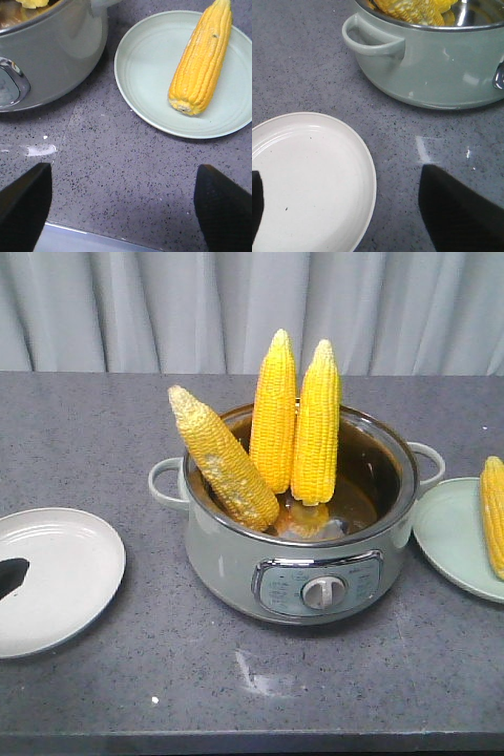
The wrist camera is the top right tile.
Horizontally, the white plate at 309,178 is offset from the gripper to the left.
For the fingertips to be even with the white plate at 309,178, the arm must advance seven inches.
